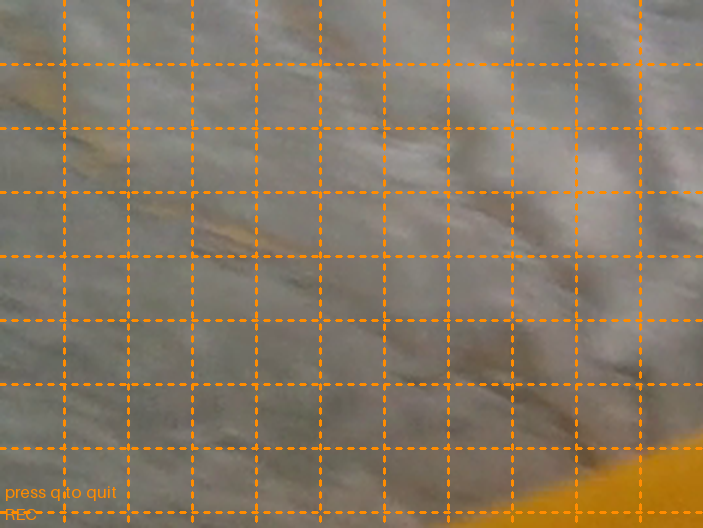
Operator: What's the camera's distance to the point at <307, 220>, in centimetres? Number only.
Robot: 8.6
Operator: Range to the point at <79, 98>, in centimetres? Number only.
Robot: 7.7
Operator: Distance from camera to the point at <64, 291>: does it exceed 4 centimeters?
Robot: Yep
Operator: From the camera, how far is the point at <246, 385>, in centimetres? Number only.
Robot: 8.5
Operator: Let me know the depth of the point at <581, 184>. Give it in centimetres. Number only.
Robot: 10.0
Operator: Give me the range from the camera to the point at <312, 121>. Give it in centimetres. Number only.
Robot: 8.5
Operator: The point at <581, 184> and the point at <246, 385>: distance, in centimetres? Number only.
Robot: 3.8
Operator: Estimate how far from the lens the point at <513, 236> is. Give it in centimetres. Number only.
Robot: 9.6
